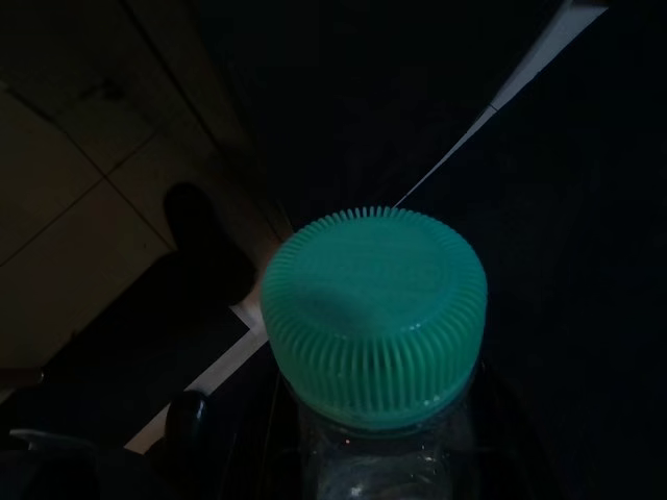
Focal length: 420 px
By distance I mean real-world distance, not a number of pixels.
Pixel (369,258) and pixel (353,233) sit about 0.2 inches from each other.
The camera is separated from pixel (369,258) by 2.6 inches.
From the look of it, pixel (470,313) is 2.6 inches from the camera.
